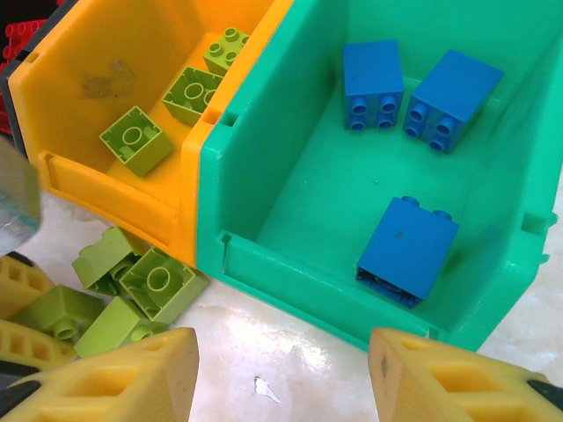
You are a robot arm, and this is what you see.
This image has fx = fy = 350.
Question: Were the lime green plastic brick at x=135, y=140 exchanged with an item placed at the very middle of the picture, in which direction, left or right, would the lime green plastic brick at x=135, y=140 be carried?
Answer: right

Question: The lime green plastic brick at x=135, y=140 sits toward which compass direction, east or west, if this photo was taken with the camera level and looking south?
Answer: east

